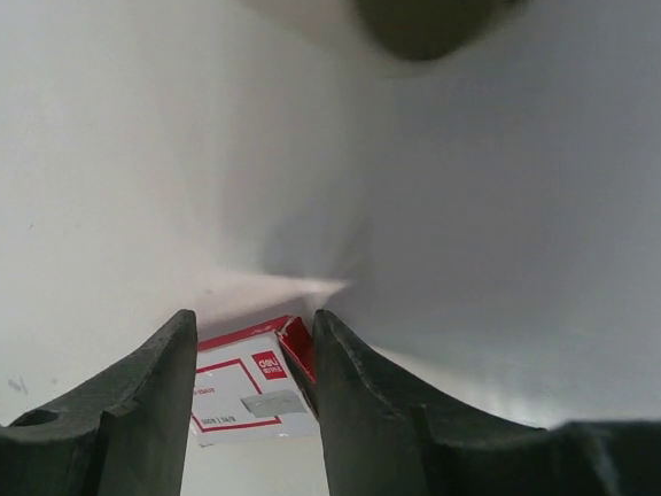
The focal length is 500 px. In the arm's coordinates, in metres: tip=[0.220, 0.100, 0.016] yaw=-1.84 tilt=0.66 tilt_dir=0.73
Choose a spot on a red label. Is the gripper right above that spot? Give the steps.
Red label: pixel (267, 364)
Going straight down, the gripper lands at: (272, 302)
Error right in the picture ≈ 0.005 m
Error up in the picture ≈ -0.015 m
Picture right, in the arm's axes = (cos(yaw), sin(yaw)) = (cos(-1.84), sin(-1.84)) = (-0.266, -0.964)
Picture up, in the arm's axes = (-sin(yaw), cos(yaw)) = (0.964, -0.266)
Move = error right · picture right + error up · picture up = 0.005 · (-0.266, -0.964) + (-0.015) · (0.964, -0.266) = (-0.016, -0.001) m
New position = tip + move = (0.220, 0.100) + (-0.016, -0.001) = (0.204, 0.099) m
Distance to move = √((-0.016)² + (-0.001)²) = 0.016 m
Lined up (within 0.02 m)? 0.016 < 0.02, so yes
